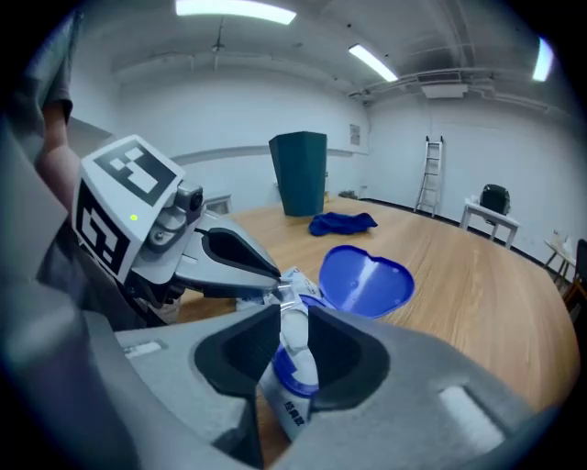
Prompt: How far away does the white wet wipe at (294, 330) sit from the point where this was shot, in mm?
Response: 113

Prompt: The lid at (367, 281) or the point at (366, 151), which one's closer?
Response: lid at (367, 281)

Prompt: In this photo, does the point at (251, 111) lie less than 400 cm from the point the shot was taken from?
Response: Yes

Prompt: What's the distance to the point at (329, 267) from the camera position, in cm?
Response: 16.4

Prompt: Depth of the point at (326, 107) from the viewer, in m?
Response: 2.424

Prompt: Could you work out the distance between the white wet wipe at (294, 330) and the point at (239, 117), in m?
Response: 2.888

